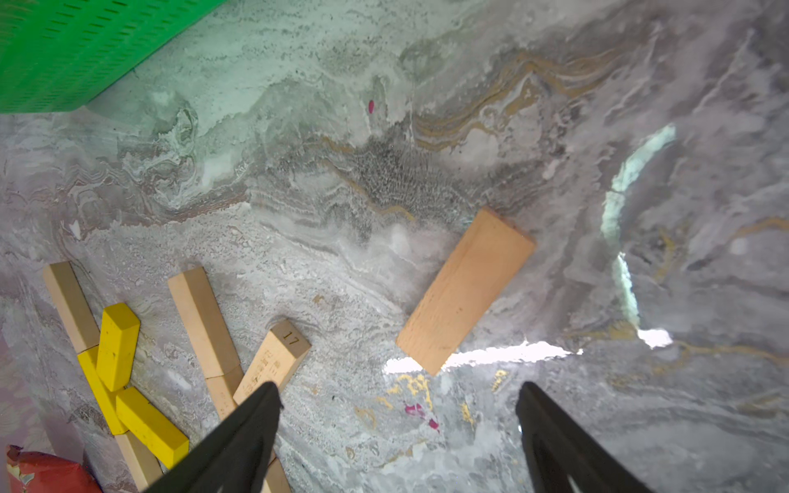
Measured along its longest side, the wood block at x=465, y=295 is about 0.073 meters.
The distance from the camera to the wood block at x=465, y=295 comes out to 0.118 meters.
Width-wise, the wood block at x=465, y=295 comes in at 0.025 meters.
